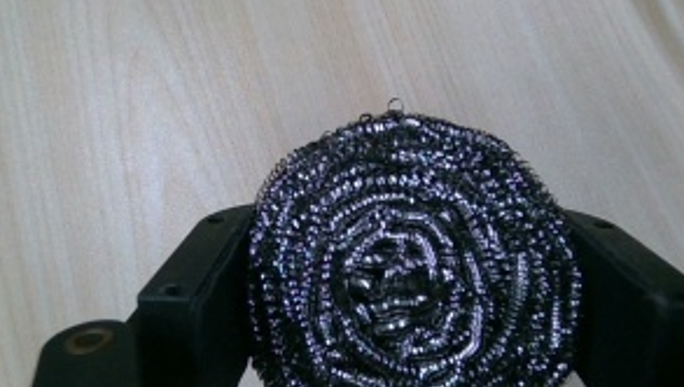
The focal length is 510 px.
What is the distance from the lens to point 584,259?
3.26 inches

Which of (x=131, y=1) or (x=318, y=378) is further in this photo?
(x=131, y=1)

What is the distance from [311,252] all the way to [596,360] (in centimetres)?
4.9

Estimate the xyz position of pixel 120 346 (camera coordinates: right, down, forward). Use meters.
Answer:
(-0.028, 0.020, 0.065)

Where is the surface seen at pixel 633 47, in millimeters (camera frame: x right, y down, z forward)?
(87, -44, 150)

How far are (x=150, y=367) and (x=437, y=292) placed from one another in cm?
4.3

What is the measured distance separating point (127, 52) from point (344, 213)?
0.119 m

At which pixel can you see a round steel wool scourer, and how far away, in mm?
(409, 285), 78 mm

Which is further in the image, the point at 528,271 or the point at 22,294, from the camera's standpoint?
the point at 22,294

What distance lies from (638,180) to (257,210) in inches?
4.49

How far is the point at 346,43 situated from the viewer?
0.519 feet

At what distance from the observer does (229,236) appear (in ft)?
0.277

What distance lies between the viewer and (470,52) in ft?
0.506

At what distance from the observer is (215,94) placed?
159 millimetres

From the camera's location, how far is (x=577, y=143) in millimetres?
146

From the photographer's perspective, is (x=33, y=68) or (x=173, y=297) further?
(x=33, y=68)

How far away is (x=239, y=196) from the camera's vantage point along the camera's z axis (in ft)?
0.498

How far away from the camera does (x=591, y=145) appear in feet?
0.477
